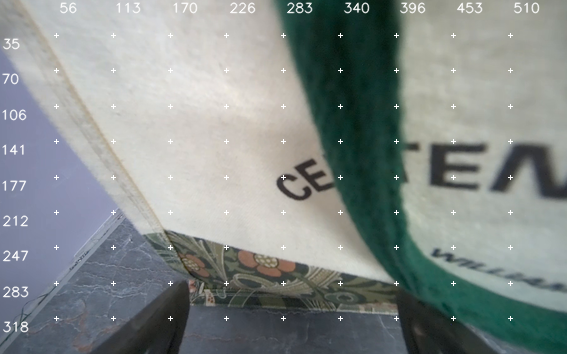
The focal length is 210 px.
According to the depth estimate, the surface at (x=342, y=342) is 6 inches from the camera.
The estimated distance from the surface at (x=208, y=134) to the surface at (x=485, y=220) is 3 inches.
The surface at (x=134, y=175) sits 3 inches from the camera.
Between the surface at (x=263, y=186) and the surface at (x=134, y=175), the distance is 2 inches.
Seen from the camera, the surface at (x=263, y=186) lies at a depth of 3 inches.
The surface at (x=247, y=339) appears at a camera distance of 6 inches.
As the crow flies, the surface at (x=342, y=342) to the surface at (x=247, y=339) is 3 inches.
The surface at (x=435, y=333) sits 3 inches from the camera.
